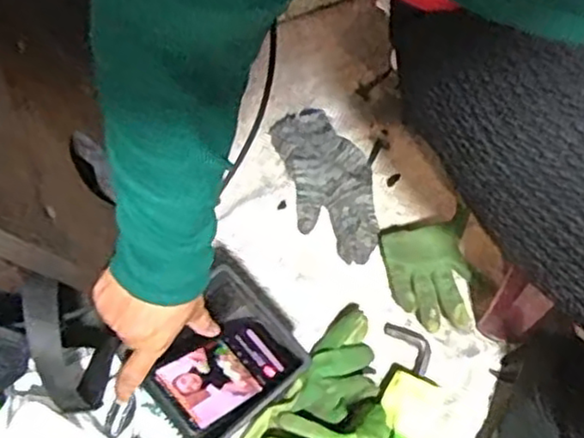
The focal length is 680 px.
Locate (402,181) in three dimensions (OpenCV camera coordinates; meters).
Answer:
(0.134, -0.045, 0.811)

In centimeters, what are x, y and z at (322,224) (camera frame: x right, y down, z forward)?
(3.8, 0.7, 80.0)

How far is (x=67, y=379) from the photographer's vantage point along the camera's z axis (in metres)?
0.603

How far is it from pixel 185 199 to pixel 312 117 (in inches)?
14.58

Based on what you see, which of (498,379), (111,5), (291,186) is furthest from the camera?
(291,186)

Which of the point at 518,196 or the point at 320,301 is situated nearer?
the point at 518,196

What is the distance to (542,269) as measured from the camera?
36.8 centimetres

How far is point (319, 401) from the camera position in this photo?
689 mm

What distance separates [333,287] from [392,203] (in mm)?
124

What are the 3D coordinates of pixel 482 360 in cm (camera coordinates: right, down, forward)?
(20.7, 15.4, 71.2)

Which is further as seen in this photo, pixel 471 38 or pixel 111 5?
pixel 471 38

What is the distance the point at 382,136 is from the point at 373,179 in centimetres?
6.1

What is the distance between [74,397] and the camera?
607 millimetres

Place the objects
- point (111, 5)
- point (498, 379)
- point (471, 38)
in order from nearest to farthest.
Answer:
point (111, 5) < point (471, 38) < point (498, 379)

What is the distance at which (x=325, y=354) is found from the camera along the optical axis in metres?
0.706

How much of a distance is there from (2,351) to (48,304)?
2.24 inches

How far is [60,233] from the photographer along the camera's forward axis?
567 millimetres

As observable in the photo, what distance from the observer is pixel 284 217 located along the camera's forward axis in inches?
31.77

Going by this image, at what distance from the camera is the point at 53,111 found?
2.224 feet

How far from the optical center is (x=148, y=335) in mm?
574

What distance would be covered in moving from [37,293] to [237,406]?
0.655ft

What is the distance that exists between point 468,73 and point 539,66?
0.144 ft

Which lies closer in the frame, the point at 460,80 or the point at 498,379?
the point at 460,80
